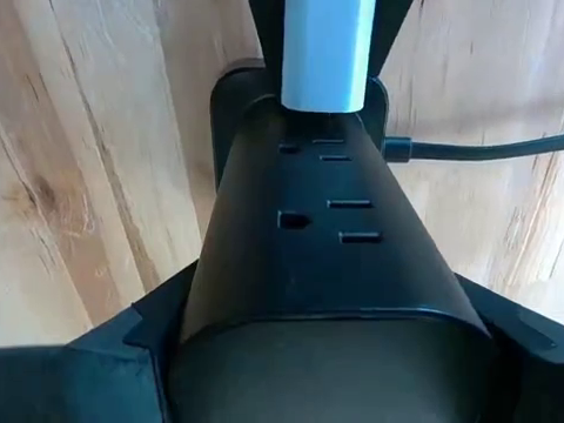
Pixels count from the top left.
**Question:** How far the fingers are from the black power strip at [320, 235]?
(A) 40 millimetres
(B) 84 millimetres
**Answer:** A

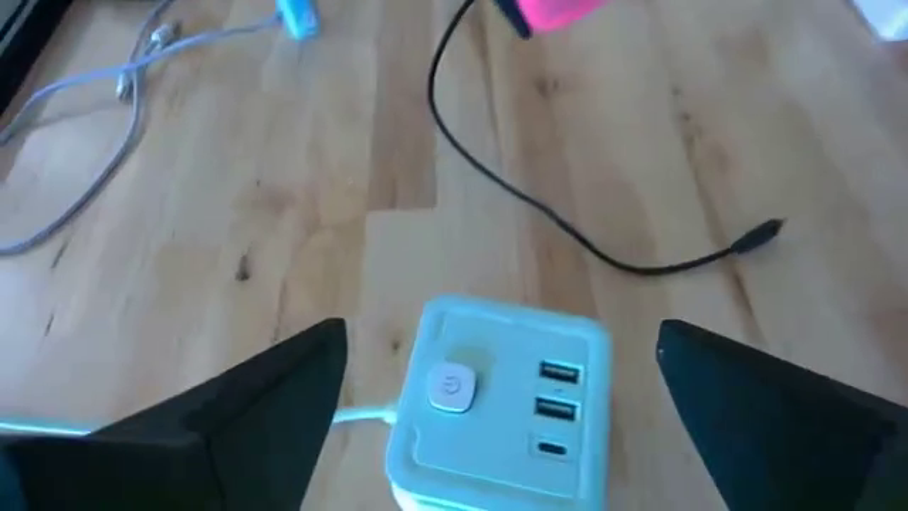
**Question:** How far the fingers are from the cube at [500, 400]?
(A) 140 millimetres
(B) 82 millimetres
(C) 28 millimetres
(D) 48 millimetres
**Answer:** D

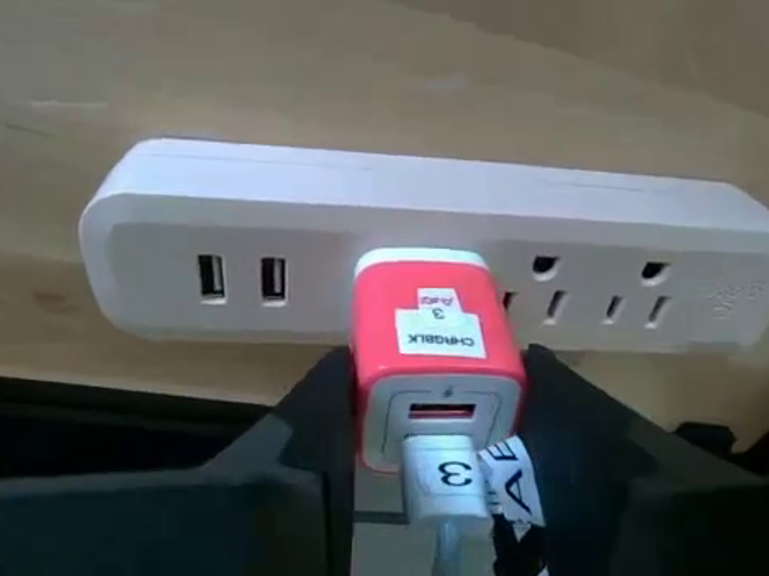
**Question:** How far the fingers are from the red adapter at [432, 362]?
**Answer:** 22 millimetres

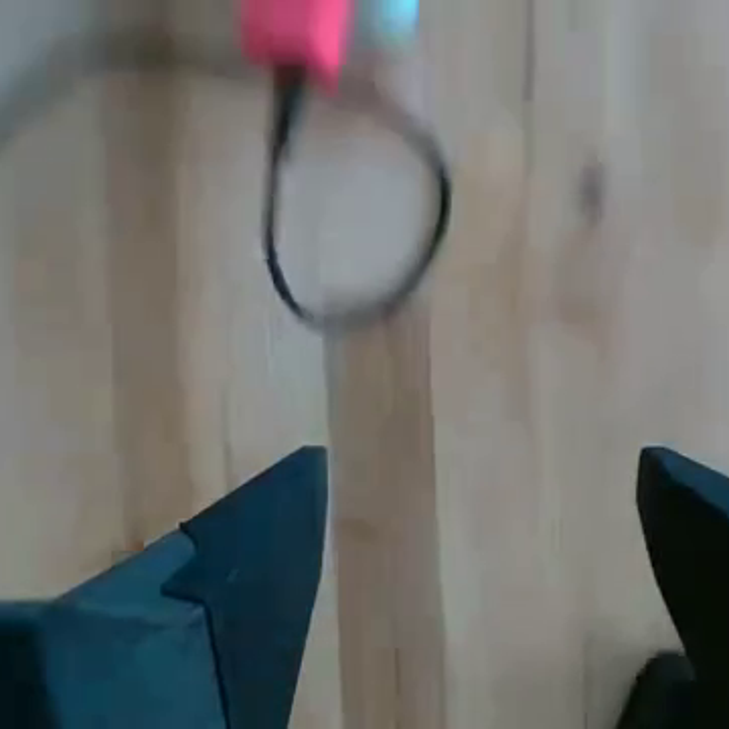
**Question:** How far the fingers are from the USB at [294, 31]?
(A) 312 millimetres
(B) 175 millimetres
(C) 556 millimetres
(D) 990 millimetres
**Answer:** B

